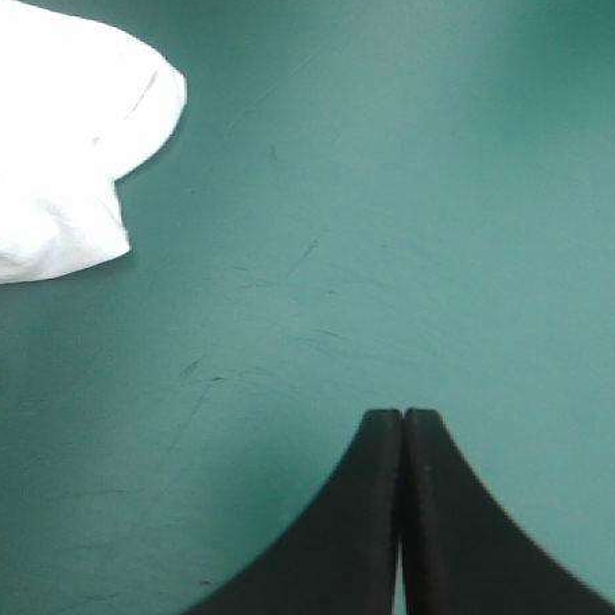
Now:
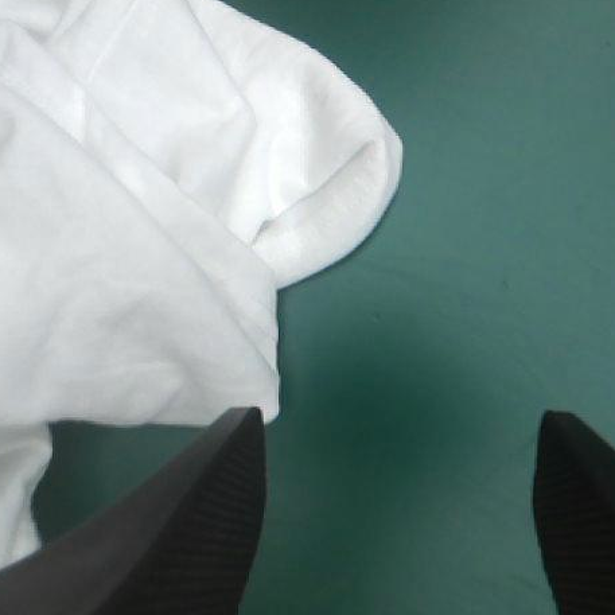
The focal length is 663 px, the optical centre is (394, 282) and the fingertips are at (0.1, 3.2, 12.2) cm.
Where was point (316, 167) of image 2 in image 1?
[126, 99]
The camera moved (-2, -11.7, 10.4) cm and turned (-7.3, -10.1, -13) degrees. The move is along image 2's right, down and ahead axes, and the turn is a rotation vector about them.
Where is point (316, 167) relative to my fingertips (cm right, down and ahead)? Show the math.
Same point in image 1: (126, 99)
Lens distortion: small
With the camera's turn undone = (126, 99) rotated by (7.3, 10.1, 13) degrees = (300, -27)
Disparity in y = -27 - 167 = -194 px
Pixels from centre = -27 - 282 = -309 px
Depth = (focal length * move down - pixels from centre * move ahead) / disparity = (663 * (-11.7) - (-309) * 10.4) / (-194) = (-7757.1 - (-3213.6)) / (-194) = -4543.5 / (-194) = 23.4 cm
Right of the camera = (x - centre x) * depth / focal length = (316 - 394) * 23.4 / 663 = -2.8 cm
Down from the camera = (y - centre y) * depth / focal length = (167 - 282) * 23.4 / 663 = -4.1 cm
From the fingertips = (right, down, depth) - fingertips = (-2.8, -4.1, 23.4) - (0.1, 3.2, 12.2) = (-2.9, -7.3, 11.2) cm
Is that point where the fingertips would close? no
